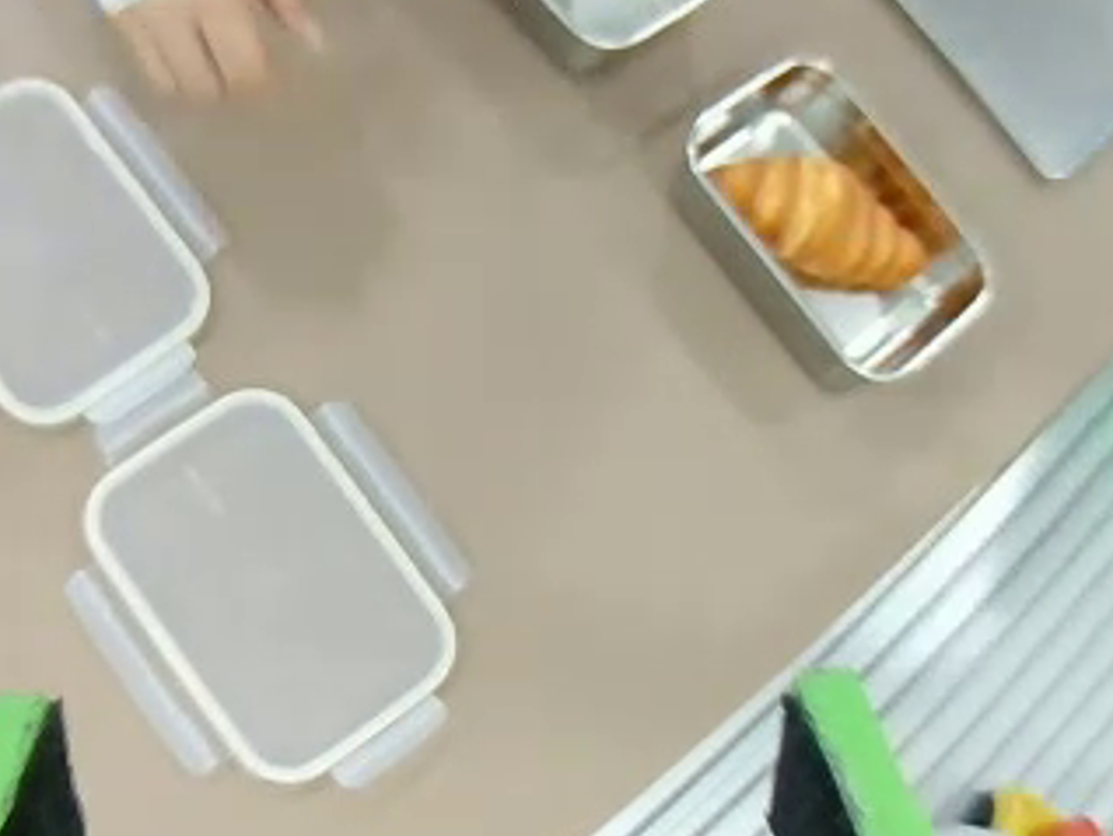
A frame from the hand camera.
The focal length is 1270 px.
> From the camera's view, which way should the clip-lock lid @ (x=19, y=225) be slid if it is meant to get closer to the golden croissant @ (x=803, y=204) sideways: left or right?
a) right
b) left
a) right
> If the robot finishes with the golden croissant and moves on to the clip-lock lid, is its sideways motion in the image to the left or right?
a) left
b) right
a) left
